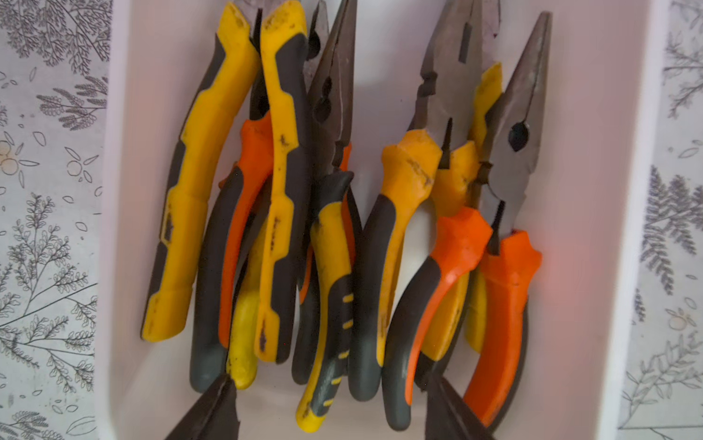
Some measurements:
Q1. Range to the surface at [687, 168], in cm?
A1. About 15.8 cm.

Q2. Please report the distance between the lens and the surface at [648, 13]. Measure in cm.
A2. About 8.9 cm.

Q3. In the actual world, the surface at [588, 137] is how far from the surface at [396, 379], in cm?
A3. About 10.6 cm.

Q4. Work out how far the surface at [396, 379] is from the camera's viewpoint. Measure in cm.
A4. About 12.9 cm.

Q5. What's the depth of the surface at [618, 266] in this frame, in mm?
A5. About 95 mm.

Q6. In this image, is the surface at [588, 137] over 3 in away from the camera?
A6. Yep.

